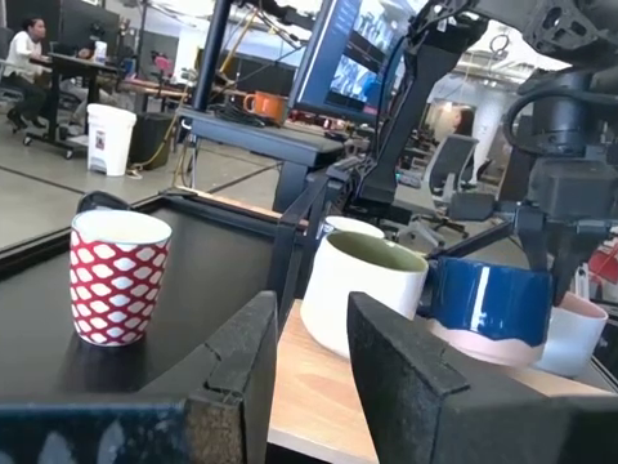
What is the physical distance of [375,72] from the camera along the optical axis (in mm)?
1323

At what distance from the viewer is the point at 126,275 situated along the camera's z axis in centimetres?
34.3

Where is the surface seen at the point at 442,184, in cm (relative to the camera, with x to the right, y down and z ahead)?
(108.1, -38.4, 350.3)

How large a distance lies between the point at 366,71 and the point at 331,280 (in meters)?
1.055

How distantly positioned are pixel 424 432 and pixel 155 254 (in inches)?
12.76

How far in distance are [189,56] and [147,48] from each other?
0.484 metres

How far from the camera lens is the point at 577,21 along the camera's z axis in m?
0.366

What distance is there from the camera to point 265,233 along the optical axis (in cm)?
78.6

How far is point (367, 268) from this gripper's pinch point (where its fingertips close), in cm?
23.8

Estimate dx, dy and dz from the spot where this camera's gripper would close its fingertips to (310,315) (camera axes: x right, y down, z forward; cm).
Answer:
(0.0, 5.4, 26.1)

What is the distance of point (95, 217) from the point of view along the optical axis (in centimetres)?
35.8

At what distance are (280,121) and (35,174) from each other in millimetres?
2835

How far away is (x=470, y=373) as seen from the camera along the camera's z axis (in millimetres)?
67

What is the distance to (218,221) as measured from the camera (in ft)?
2.641

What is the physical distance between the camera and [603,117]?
1.210 ft

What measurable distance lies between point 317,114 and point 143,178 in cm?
321.3

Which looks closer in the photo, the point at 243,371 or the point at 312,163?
the point at 243,371

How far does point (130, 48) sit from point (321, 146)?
405.6 cm

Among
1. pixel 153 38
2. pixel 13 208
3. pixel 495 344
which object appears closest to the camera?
pixel 495 344

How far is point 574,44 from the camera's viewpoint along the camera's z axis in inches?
14.52

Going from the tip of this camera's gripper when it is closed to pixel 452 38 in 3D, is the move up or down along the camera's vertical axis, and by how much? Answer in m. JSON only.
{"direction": "up", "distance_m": 0.279}

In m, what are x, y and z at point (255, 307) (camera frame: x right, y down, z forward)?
(-0.012, 0.017, 0.094)

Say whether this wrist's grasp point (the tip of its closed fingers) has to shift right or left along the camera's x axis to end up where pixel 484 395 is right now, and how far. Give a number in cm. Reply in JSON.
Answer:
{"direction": "right", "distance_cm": 2.3}

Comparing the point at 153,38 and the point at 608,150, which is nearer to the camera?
the point at 608,150

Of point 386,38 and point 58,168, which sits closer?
point 386,38

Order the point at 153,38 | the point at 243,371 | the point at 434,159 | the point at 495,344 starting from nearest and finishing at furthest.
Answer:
the point at 243,371 < the point at 495,344 < the point at 434,159 < the point at 153,38

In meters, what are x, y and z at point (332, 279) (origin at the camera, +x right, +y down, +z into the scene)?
(0.019, 0.039, 0.353)
